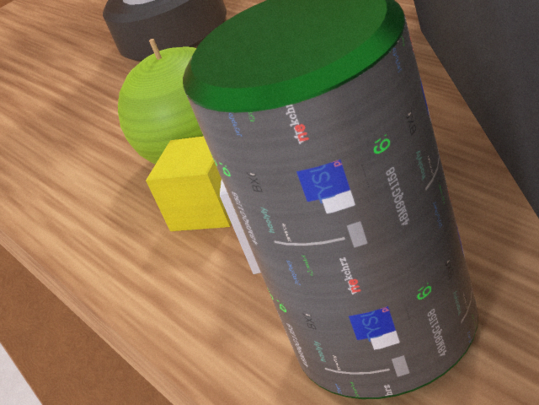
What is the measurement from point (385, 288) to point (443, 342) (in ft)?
0.115

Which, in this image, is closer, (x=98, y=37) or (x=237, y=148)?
(x=237, y=148)

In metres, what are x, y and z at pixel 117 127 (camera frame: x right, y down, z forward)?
(-0.089, -0.044, 0.523)

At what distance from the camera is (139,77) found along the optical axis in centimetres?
43.0

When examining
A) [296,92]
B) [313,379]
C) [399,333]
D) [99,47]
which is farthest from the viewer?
[99,47]

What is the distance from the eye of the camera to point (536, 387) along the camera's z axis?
281 millimetres

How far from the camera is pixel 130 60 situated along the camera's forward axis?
1.966 ft

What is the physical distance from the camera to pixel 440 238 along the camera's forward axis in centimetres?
27.1

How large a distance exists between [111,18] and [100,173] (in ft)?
0.460

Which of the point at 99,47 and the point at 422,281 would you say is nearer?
the point at 422,281

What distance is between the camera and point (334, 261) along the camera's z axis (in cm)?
25.9

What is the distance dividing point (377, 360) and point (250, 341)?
71 millimetres

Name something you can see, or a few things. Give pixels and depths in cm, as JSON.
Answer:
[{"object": "can", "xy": [338, 189], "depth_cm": 24.4}]

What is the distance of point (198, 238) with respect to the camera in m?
0.406

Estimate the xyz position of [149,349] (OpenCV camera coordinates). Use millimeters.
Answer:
(-48, 58, 354)

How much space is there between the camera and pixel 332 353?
284 mm

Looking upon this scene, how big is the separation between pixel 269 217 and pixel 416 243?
4.4 centimetres

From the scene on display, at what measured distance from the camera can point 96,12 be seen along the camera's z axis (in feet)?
2.294
